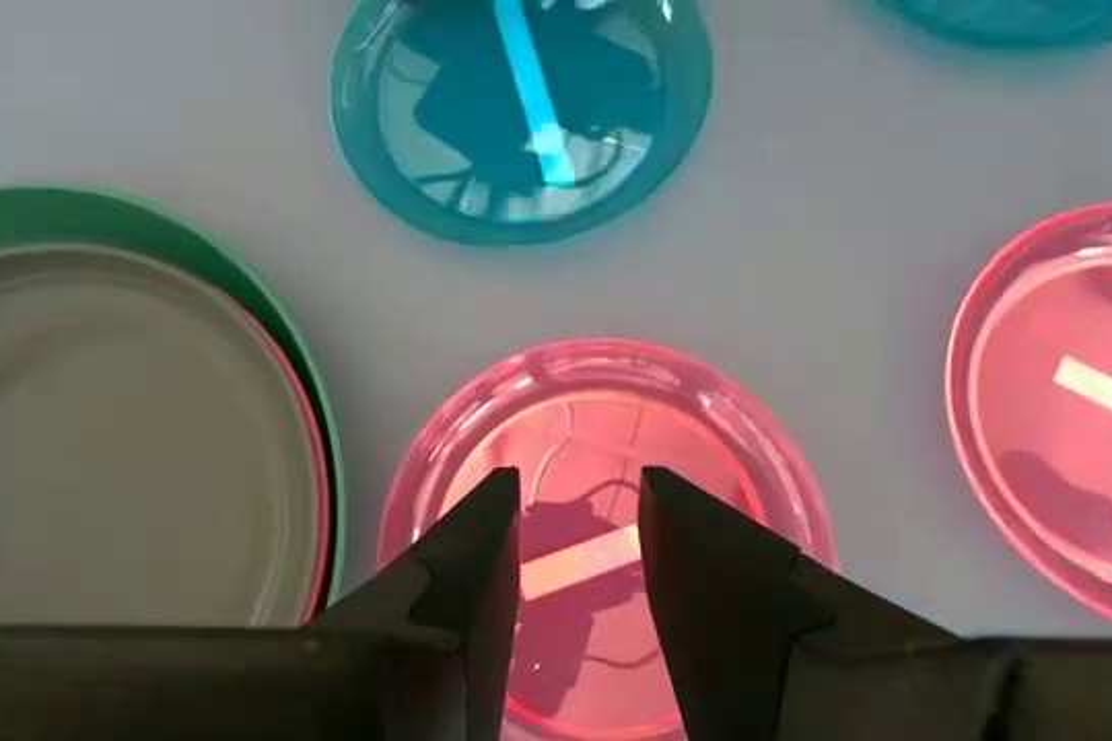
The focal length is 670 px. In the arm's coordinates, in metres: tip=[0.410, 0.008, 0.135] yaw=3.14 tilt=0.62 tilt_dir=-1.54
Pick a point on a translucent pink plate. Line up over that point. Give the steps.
Translucent pink plate: at (602, 464)
Where the gripper would land: (555, 528)
Error right in the picture ~ 0.017 m
Error up in the picture ~ 0.022 m
Picture right, in the arm's axes = (cos(yaw), sin(yaw)) = (cos(3.14), sin(3.14)) = (-1.000, 0.002)
Picture up, in the arm's axes = (-sin(yaw), cos(yaw)) = (-0.002, -1.000)
Move = error right * picture right + error up * picture up = 0.017 * (-1.000, 0.002) + 0.022 * (-0.002, -1.000) = (-0.017, -0.022) m
Target = tip + move = (0.410, 0.008) + (-0.017, -0.022) = (0.393, -0.014) m
Distance to move = sqrt((-0.017)**2 + (-0.022)**2) = 0.028 m
Already lined up (within 0.02 m)? 0.028 >= 0.02, so no
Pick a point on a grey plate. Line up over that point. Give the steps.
Grey plate: at (56, 431)
Where the gripper would land: (555, 528)
Error right in the picture ~ -0.170 m
Error up in the picture ~ 0.033 m
Picture right, in the arm's axes = (cos(yaw), sin(yaw)) = (cos(3.14), sin(3.14)) = (-1.000, 0.002)
Picture up, in the arm's axes = (-sin(yaw), cos(yaw)) = (-0.002, -1.000)
Move = error right * picture right + error up * picture up = -0.170 * (-1.000, 0.002) + 0.033 * (-0.002, -1.000) = (0.170, -0.033) m
Target = tip + move = (0.410, 0.008) + (0.170, -0.033) = (0.580, -0.025) m
Distance to move = sqrt(0.170**2 + (-0.033)**2) = 0.173 m
Already lined up (within 0.02 m)? 0.173 >= 0.02, so no
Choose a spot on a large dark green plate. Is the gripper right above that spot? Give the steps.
Large dark green plate: at (295, 353)
Where the gripper would land: (555, 528)
Error right in the picture ~ -0.088 m
Error up in the picture ~ 0.059 m
Picture right, in the arm's axes = (cos(yaw), sin(yaw)) = (cos(3.14), sin(3.14)) = (-1.000, 0.002)
Picture up, in the arm's axes = (-sin(yaw), cos(yaw)) = (-0.002, -1.000)
Move = error right * picture right + error up * picture up = -0.088 * (-1.000, 0.002) + 0.059 * (-0.002, -1.000) = (0.088, -0.059) m
Target = tip + move = (0.410, 0.008) + (0.088, -0.059) = (0.498, -0.051) m
Distance to move = sqrt(0.088**2 + (-0.059)**2) = 0.106 m
Lined up (within 0.02 m)? 0.106 >= 0.02, so no
